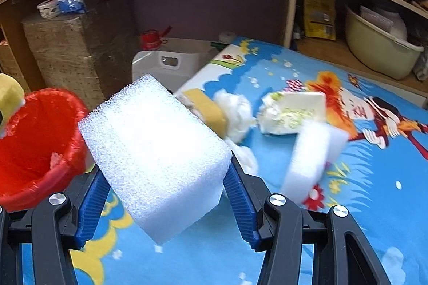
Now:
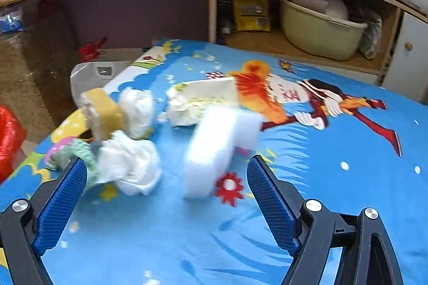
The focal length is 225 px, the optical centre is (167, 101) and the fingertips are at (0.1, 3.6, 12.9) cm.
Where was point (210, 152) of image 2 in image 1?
[311, 165]
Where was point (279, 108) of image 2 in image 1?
[351, 124]
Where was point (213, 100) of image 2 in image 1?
[304, 112]
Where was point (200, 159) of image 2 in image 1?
[304, 171]
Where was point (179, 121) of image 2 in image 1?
[273, 129]
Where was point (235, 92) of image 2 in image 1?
[324, 107]
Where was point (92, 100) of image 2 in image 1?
[194, 102]
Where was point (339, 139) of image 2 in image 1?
[396, 160]
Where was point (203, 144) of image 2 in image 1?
[305, 158]
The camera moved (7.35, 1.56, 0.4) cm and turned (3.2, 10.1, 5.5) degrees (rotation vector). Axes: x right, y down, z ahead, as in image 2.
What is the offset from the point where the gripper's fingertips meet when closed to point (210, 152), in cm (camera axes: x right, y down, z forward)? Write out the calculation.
In image 1: (311, 165)
Lens distortion: too large to triangulate
Depth by eye ≈ 18.8 cm
Right of the camera ≈ 3.7 cm
Down from the camera ≈ 4.4 cm
From the fingertips = (right, down, depth) − fingertips = (3.7, 4.4, 18.8) − (0.1, 3.6, 12.9) = (3.6, 0.8, 5.9) cm
Would the fingertips close on that exact spot? no
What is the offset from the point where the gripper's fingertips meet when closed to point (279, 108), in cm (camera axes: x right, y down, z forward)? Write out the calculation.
In image 1: (351, 124)
Lens distortion: too large to triangulate
Depth by eye ≈ 30.1 cm
Right of the camera ≈ 16.5 cm
Down from the camera ≈ 1.2 cm
From the fingertips = (right, down, depth) − fingertips = (16.5, 1.2, 30.1) − (0.1, 3.6, 12.9) = (16.4, -2.4, 17.2) cm
Would the fingertips close on that exact spot? no
